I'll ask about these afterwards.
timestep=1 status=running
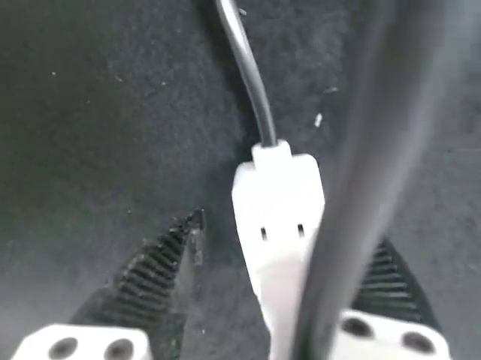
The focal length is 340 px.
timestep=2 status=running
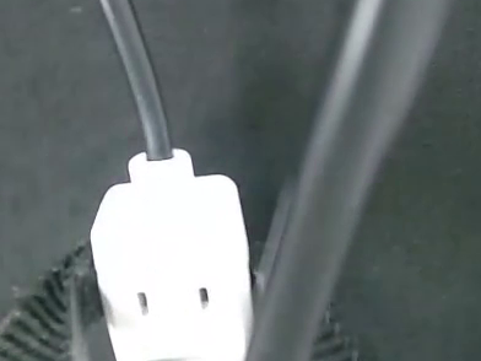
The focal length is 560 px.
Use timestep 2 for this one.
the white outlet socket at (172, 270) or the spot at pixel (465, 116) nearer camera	the white outlet socket at (172, 270)
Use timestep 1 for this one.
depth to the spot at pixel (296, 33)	10.3 cm
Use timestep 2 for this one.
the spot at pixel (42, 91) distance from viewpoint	14.4 cm
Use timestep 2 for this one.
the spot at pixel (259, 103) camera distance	14.6 cm
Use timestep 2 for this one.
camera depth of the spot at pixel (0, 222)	15.0 cm
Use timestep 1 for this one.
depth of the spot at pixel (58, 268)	15.6 cm
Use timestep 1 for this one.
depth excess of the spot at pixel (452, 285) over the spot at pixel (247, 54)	4.4 cm
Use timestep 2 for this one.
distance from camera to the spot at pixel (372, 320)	15.7 cm
